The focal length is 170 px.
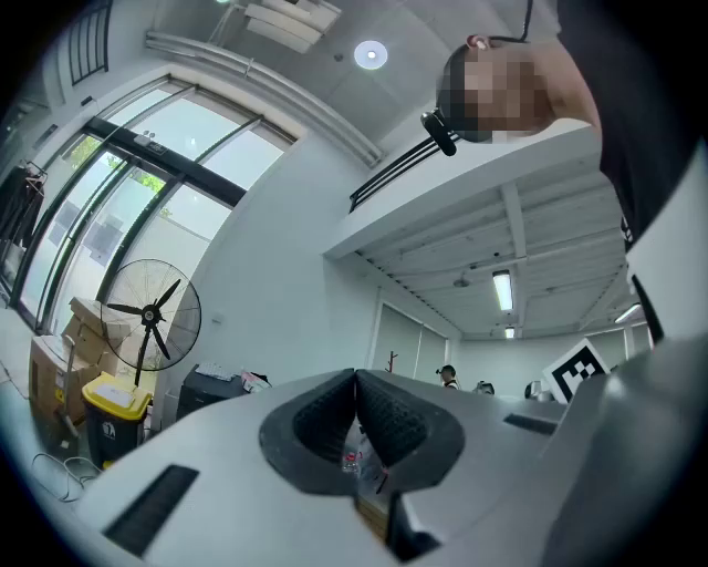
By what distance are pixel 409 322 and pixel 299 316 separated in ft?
9.759

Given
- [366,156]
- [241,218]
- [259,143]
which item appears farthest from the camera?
[366,156]

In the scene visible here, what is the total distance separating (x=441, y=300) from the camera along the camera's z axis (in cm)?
400.4

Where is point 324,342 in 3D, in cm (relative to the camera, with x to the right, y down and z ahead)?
(-45.4, 88.3, 238.4)

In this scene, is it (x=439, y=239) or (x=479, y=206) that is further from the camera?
(x=439, y=239)

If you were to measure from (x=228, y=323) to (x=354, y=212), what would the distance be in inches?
82.81

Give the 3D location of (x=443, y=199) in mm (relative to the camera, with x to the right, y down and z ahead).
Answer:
(745, -711, 1235)

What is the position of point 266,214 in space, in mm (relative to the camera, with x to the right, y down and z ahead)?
(-1249, -973, 2083)

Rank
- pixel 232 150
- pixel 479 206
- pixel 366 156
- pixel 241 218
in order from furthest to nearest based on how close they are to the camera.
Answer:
1. pixel 366 156
2. pixel 232 150
3. pixel 241 218
4. pixel 479 206

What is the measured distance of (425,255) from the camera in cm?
260.7

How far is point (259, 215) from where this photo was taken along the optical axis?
2.014 meters

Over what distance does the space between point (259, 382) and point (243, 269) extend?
1.346 meters

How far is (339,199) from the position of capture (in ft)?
9.981

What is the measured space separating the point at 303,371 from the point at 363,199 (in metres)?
3.014

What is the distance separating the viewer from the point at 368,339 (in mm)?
2975

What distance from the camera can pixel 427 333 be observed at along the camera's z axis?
185.68 inches

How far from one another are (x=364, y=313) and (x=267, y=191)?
8.478 ft

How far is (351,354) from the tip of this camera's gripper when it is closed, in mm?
2801

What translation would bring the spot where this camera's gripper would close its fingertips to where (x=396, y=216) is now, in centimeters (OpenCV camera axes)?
(39.6, -70.8, 142.9)

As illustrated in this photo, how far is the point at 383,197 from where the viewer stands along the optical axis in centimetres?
173.5

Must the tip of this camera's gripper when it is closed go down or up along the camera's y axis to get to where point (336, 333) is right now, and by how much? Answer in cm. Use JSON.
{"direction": "down", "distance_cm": 73.9}

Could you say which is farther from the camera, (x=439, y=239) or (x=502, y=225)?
(x=439, y=239)

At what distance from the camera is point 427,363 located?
455.1 centimetres

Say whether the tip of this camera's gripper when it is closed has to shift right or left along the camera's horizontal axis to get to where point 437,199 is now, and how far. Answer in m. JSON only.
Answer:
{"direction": "right", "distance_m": 0.694}

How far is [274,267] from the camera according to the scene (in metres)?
2.074

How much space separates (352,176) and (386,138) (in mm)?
1296

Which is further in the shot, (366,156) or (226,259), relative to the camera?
(366,156)
